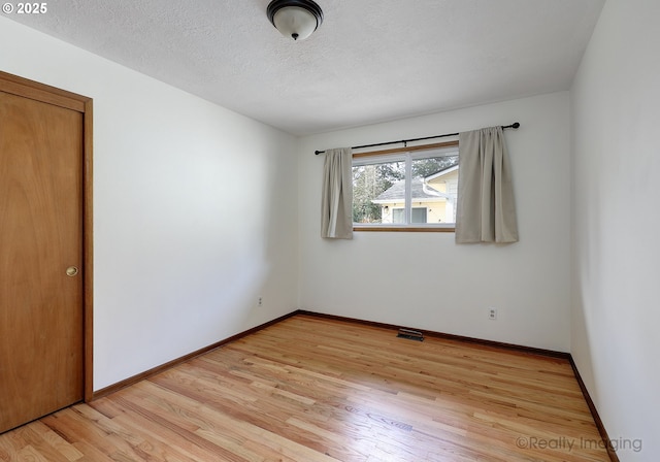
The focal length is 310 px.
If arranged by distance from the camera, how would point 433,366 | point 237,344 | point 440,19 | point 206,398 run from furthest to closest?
1. point 237,344
2. point 433,366
3. point 206,398
4. point 440,19

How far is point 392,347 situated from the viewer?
3.24 meters

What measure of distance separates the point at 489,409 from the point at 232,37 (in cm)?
309

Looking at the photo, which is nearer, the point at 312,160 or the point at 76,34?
the point at 76,34

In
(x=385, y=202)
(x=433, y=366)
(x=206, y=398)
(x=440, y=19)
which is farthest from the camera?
(x=385, y=202)

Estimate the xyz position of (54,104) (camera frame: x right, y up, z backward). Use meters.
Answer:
(-1.86, 0.85, -2.06)

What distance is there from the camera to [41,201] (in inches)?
79.0

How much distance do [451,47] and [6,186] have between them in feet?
9.99

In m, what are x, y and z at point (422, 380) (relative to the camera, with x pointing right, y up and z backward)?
(0.77, -1.24, -2.54)

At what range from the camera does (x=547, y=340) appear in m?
3.01

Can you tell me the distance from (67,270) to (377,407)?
2.38 metres

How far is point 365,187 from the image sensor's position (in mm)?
4090

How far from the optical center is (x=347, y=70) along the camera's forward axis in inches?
99.3

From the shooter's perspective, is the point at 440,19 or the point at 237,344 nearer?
the point at 440,19

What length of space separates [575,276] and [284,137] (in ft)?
11.8

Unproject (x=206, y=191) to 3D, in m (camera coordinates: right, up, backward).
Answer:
(-1.27, 0.41, -3.13)

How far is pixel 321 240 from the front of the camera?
170 inches

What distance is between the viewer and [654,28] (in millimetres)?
1164

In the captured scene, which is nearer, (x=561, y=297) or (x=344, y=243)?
(x=561, y=297)

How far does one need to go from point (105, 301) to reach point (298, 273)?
2.52 meters

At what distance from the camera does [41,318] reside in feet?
6.63

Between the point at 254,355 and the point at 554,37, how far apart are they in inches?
140

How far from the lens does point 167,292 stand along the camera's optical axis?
9.07 feet
